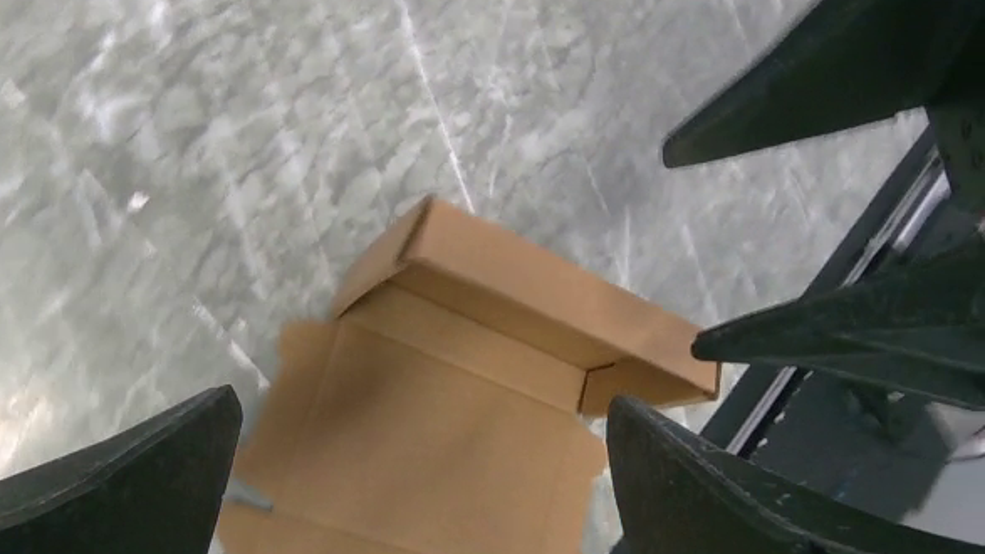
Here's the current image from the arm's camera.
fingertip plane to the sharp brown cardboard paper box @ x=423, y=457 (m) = 0.057
